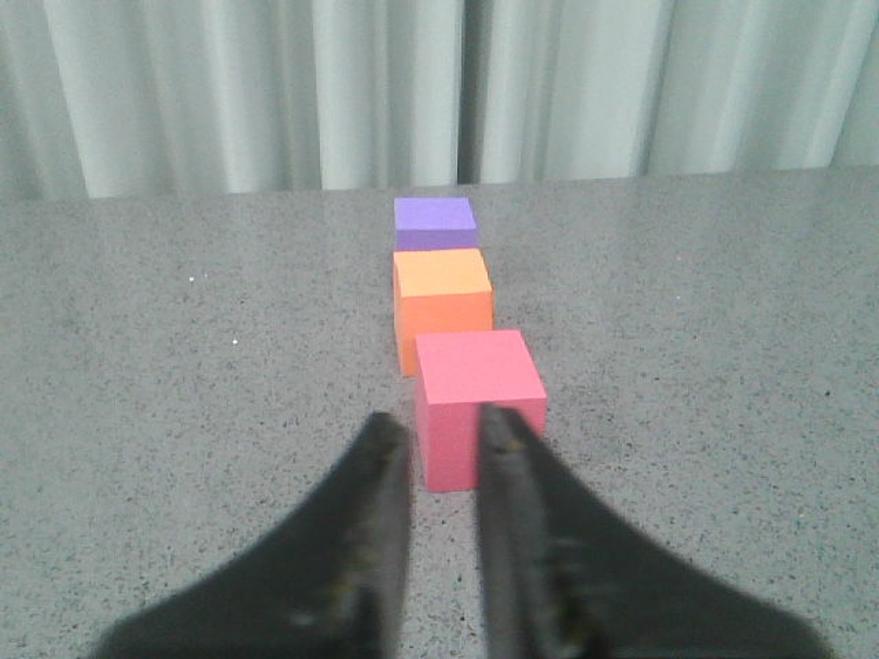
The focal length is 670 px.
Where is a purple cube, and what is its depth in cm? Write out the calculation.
Position in the image: (431, 223)
Opposite edges: (396, 224), (475, 224)
Size in the image = 475 - 396 = 79 px
True size: about 6.0 cm
Distance = focal length * true size / size in the image = 670 * 6.0 / 79 = 50.9 cm
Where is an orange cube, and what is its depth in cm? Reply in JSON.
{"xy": [444, 294], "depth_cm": 41.5}
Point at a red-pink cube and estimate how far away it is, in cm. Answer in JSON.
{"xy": [469, 370], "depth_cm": 35.0}
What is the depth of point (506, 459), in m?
0.096
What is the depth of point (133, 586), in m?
0.305
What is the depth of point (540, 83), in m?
0.730
